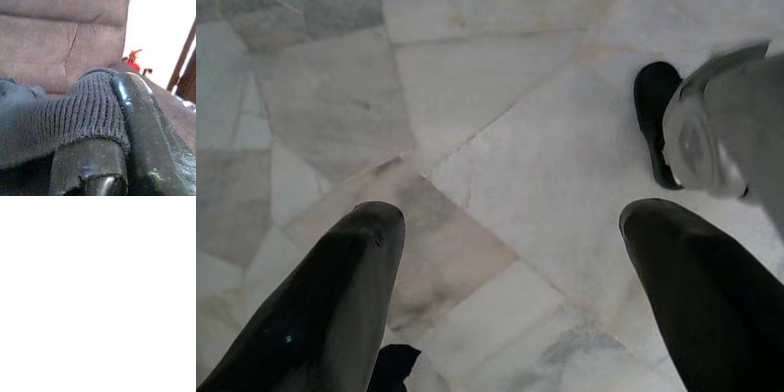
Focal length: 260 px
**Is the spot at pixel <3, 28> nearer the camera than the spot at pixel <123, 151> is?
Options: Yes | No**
No

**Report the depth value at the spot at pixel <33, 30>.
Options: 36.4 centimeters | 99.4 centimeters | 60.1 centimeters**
99.4 centimeters

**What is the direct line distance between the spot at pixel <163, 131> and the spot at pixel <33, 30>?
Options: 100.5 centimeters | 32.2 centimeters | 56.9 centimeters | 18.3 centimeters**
100.5 centimeters

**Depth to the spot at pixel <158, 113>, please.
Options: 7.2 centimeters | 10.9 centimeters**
7.2 centimeters

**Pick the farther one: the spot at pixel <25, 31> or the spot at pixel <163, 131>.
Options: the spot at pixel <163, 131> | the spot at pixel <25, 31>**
the spot at pixel <25, 31>

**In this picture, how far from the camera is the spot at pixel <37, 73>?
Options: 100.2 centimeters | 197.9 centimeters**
100.2 centimeters

